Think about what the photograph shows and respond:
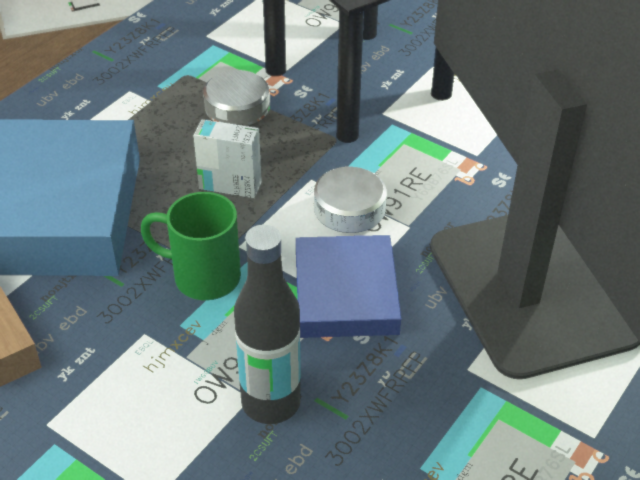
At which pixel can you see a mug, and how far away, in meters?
[200,257], 1.086 meters

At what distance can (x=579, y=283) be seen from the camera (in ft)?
3.750

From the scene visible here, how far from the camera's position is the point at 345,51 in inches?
48.25

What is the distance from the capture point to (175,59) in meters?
1.448

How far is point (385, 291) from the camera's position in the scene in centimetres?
111.0

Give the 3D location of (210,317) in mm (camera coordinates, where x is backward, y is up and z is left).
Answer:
(-1119, -83, 118)

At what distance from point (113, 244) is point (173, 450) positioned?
0.250m

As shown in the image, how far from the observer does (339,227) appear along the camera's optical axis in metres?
1.201

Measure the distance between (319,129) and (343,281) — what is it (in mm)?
292

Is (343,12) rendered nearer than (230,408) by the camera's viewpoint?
No

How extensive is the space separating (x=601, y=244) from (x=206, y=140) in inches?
18.60

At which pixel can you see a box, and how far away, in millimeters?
(228, 158), 1212 millimeters

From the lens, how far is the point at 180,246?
1083 mm

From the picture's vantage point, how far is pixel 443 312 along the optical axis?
3.693 feet

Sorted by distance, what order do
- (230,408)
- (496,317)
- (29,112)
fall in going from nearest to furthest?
(230,408)
(496,317)
(29,112)

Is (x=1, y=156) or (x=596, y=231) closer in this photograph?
(x=596, y=231)

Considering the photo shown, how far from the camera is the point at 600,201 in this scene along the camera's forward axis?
949 mm

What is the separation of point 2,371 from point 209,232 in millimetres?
267

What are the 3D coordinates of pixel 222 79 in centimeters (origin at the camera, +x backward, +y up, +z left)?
(-135.6, 20.9, 12.7)
